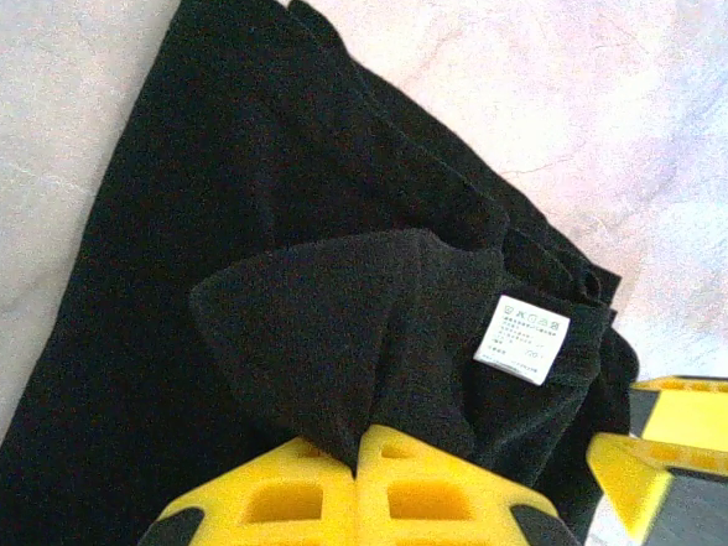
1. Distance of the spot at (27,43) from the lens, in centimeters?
9.9 cm
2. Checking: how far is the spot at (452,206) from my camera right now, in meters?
0.163 m
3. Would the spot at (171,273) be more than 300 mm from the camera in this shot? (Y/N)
N
